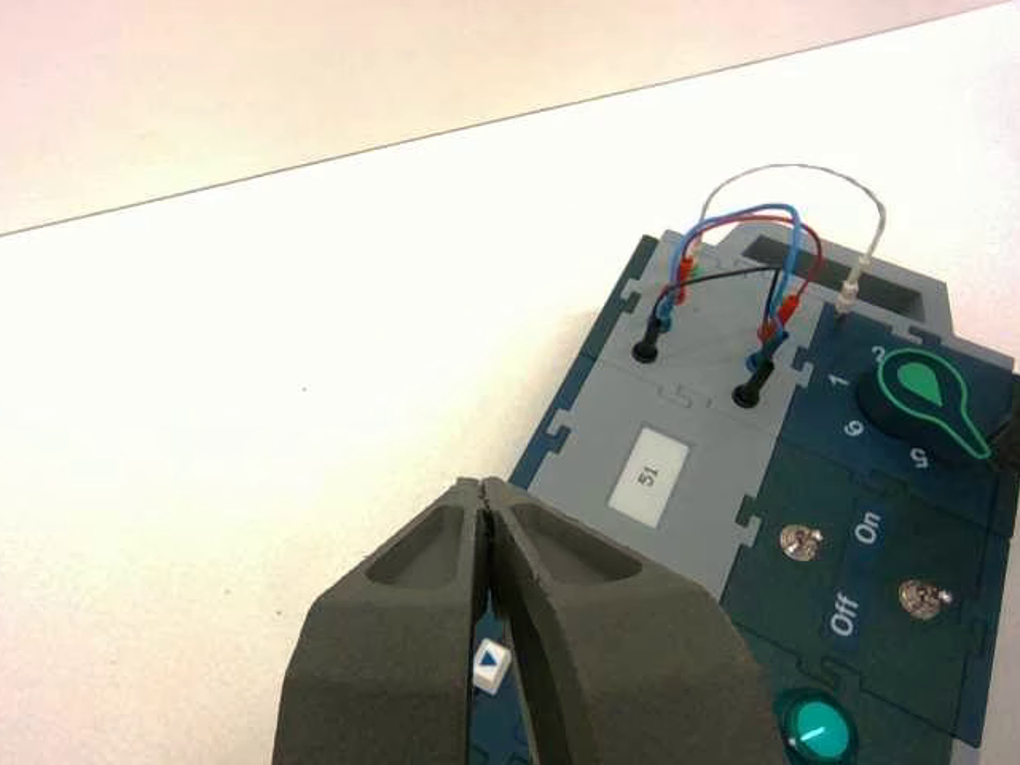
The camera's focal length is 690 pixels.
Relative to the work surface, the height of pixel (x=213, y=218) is 0.0 cm.
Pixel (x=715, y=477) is 8.3 cm above the work surface.
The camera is 40.2 cm above the work surface.
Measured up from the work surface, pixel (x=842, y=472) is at 8.3 cm.
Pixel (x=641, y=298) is 8.4 cm above the work surface.
